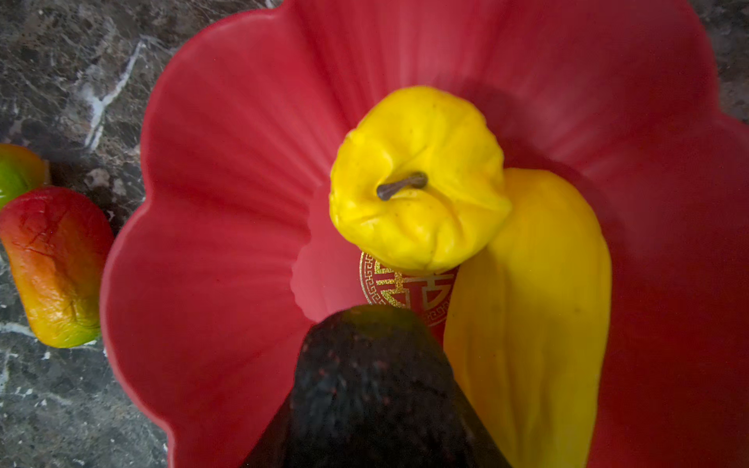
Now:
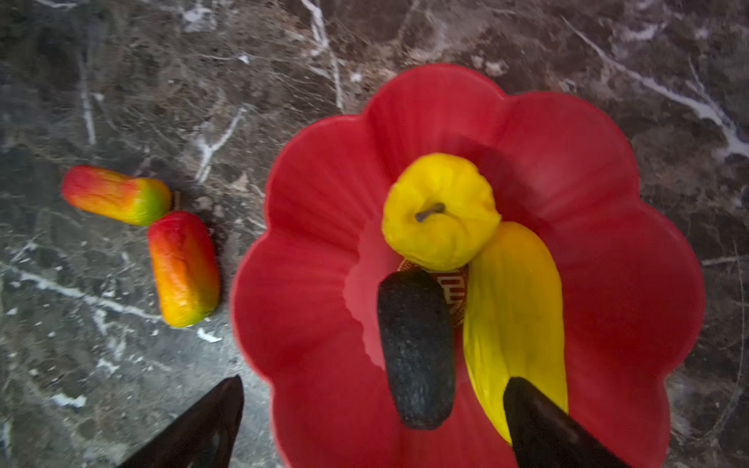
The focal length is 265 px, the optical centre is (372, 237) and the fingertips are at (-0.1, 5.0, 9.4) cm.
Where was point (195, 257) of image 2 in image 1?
[74, 252]
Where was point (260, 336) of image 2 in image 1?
[153, 360]
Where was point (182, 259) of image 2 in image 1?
[49, 254]
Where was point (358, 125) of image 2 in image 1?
[281, 27]
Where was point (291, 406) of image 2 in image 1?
[203, 456]
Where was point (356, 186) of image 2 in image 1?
[292, 129]
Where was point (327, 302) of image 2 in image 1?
[265, 300]
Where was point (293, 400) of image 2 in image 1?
[208, 449]
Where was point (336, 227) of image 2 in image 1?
[271, 194]
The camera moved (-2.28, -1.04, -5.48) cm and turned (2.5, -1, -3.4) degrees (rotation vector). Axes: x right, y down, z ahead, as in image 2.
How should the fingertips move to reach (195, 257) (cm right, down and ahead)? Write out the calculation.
Match in image 1: (74, 252)
Lens distortion: small
Corrected for the turn = (74, 252) rotated by (-2.5, 1, 3.4) degrees = (83, 246)
Parallax in x = 83 - 195 = -112 px
Pixels from centre = 83 - 372 = -289 px
Depth = (focal length * move right - pixels from centre * move ahead) / parallax = (265 * (-2.28) - (-289) * (-5.48)) / (-112) = (-604.2 - 1583.72) / (-112) = -2187.92 / (-112) = 19.5 cm
Right of the camera = (x - centre x) * depth / focal length = (195 - 372) * 19.5 / 265 = -13.0 cm
Down from the camera = (y - centre y) * depth / focal length = (257 - 237) * 19.5 / 265 = 1.5 cm
Offset = (right, down, depth) - fingertips = (-13.0, 1.5, 19.5) - (-0.1, 5.0, 9.4) = (-12.9, -3.5, 10.1) cm
Between the fingers? no
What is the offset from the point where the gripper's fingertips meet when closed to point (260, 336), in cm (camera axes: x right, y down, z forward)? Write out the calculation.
Match in image 1: (153, 360)
Lens distortion: small
Corrected for the turn = (153, 360) rotated by (-2.5, 1, 3.4) degrees = (149, 359)
Parallax in x = 149 - 260 = -111 px
Pixels from centre = 149 - 372 = -223 px
Depth = (focal length * move right - pixels from centre * move ahead) / parallax = (265 * (-2.28) - (-223) * (-5.48)) / (-111) = (-604.2 - 1222.04) / (-111) = -1826.24 / (-111) = 16.5 cm
Right of the camera ≈ -6.9 cm
Down from the camera ≈ 5.7 cm
Offset = (right, down, depth) - fingertips = (-6.9, 5.7, 16.5) - (-0.1, 5.0, 9.4) = (-6.8, 0.7, 7.1) cm
Between the fingers? no
